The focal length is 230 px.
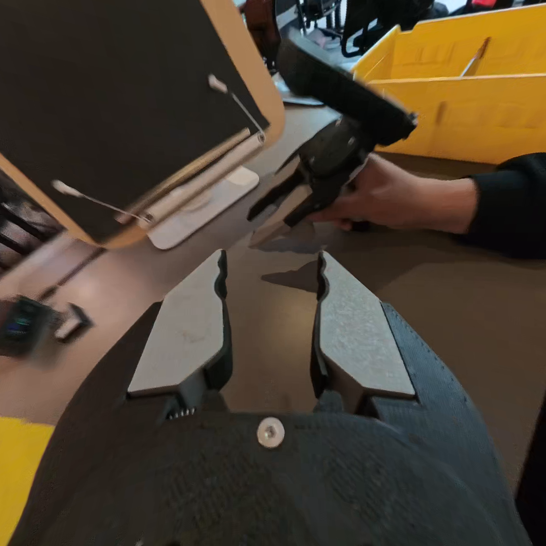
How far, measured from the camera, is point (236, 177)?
1.483 ft

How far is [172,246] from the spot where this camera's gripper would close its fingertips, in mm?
286

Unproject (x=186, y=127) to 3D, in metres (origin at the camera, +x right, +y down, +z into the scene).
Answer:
(-0.112, -0.190, 0.298)

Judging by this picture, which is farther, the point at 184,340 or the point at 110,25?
the point at 110,25

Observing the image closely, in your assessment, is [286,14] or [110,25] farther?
[286,14]

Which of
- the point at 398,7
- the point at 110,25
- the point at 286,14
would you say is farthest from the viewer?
the point at 286,14

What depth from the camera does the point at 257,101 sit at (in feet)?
1.095

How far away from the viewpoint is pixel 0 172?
1.161 meters

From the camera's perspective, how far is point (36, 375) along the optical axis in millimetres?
310

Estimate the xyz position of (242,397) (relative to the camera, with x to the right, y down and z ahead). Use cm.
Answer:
(-3.1, 12.5, 22.9)

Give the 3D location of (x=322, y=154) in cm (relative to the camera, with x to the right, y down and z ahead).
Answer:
(4.8, -11.6, 22.3)

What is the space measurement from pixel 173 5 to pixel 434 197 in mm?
376

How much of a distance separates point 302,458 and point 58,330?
429 mm

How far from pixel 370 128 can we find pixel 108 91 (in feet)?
0.951

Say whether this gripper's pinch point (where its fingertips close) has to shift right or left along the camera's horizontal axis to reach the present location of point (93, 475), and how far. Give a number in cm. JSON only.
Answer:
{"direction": "left", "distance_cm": 3.4}

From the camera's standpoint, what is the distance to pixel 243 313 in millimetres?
282

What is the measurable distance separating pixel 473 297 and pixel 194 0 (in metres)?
0.469

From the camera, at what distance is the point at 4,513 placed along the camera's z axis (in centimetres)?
14.8

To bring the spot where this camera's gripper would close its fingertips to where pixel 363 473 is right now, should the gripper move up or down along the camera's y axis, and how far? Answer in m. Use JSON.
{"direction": "down", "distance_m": 0.053}

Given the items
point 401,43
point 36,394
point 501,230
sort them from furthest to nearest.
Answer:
point 401,43 → point 36,394 → point 501,230

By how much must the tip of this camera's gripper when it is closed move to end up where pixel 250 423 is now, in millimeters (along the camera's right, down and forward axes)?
(-5, 48, -101)

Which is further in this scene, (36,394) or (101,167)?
(36,394)

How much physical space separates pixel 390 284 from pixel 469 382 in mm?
105

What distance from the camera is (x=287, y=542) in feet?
0.121

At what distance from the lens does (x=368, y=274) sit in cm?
26.7

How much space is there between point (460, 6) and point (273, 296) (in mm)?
3533

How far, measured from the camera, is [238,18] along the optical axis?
30.7 centimetres
